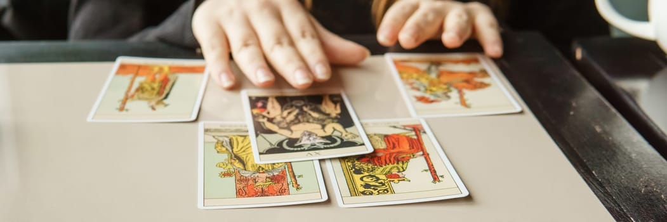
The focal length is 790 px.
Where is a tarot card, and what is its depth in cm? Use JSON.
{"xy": [396, 167], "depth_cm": 46.5}
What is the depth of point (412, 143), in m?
0.488
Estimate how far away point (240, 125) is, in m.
0.498
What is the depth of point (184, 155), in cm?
46.5
